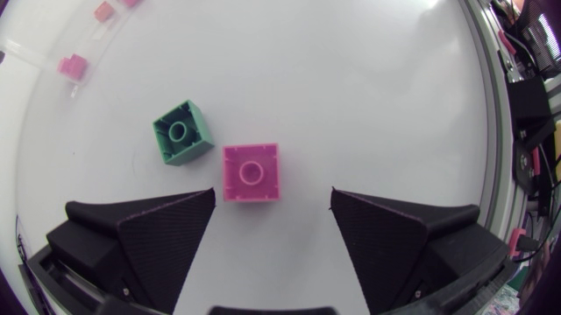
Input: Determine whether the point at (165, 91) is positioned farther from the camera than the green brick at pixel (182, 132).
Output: Yes.
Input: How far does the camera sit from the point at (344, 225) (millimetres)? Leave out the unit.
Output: 89
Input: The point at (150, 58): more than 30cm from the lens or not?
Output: No.
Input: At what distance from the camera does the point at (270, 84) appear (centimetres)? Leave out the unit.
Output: 14.0
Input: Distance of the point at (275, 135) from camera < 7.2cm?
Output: No.
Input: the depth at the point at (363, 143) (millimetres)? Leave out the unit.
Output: 127
